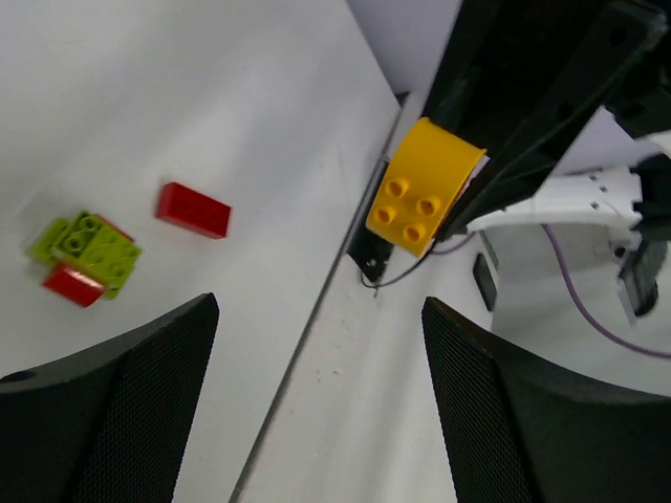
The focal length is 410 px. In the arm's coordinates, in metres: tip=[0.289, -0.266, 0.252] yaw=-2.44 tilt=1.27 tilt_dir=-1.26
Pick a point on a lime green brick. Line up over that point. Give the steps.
Lime green brick: at (38, 252)
Spot straight below the gripper: (71, 316)
Error right in the picture ≈ -0.030 m
Error up in the picture ≈ 0.041 m
Picture right, in the arm's axes = (cos(yaw), sin(yaw)) = (cos(-2.44), sin(-2.44)) = (-0.764, -0.645)
Picture up, in the arm's axes = (-sin(yaw), cos(yaw)) = (0.645, -0.764)
Move = error right × picture right + error up × picture up = -0.030 × (-0.764, -0.645) + 0.041 × (0.645, -0.764) = (0.049, -0.012) m
New position = tip + move = (0.289, -0.266) + (0.049, -0.012) = (0.338, -0.278) m
Length of the move = √(0.049² + (-0.012)²) = 0.050 m
Lined up before moving (within 0.02 m)? 0.050 ≥ 0.02, so no
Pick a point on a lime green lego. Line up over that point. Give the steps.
Lime green lego: at (91, 246)
Spot straight below the gripper: (71, 316)
Error right in the picture ≈ -0.012 m, ignoring height (the point only appears right of the landing spot because of the viewpoint)
Error up in the picture ≈ 0.043 m
Picture right, in the arm's axes = (cos(yaw), sin(yaw)) = (cos(-2.44), sin(-2.44)) = (-0.764, -0.645)
Picture up, in the arm's axes = (-sin(yaw), cos(yaw)) = (0.645, -0.764)
Move = error right × picture right + error up × picture up = -0.012 × (-0.764, -0.645) + 0.043 × (0.645, -0.764) = (0.037, -0.025) m
New position = tip + move = (0.289, -0.266) + (0.037, -0.025) = (0.326, -0.291) m
Length of the move = √(0.037² + (-0.025)²) = 0.045 m
Lined up before moving (within 0.02 m)? 0.045 ≥ 0.02, so no
